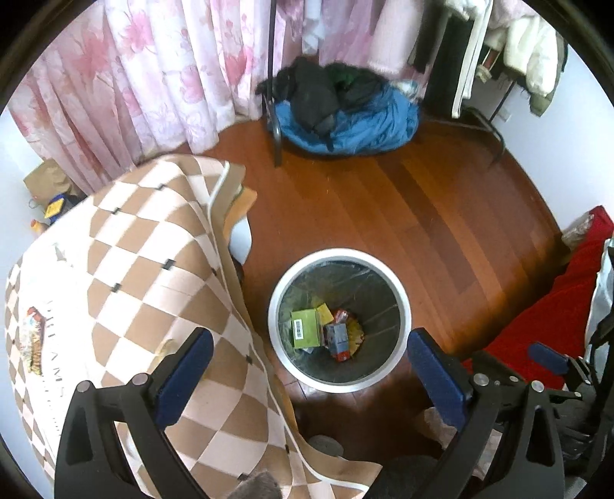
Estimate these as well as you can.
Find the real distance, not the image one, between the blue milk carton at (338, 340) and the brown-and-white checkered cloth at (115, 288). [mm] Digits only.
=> 447
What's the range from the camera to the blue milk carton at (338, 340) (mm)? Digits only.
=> 510
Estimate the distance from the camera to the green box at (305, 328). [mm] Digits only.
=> 509
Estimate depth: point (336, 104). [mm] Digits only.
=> 647
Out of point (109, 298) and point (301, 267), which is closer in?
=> point (109, 298)
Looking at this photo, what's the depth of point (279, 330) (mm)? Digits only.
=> 378
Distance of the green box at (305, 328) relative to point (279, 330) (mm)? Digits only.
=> 142
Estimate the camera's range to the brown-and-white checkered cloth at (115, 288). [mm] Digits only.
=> 208
